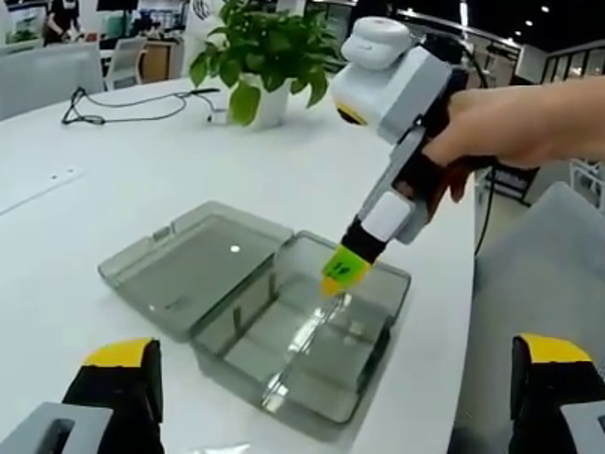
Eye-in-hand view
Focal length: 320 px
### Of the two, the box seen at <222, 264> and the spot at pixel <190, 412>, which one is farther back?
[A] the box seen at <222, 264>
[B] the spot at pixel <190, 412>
A

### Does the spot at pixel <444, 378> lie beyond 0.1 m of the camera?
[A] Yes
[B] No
A

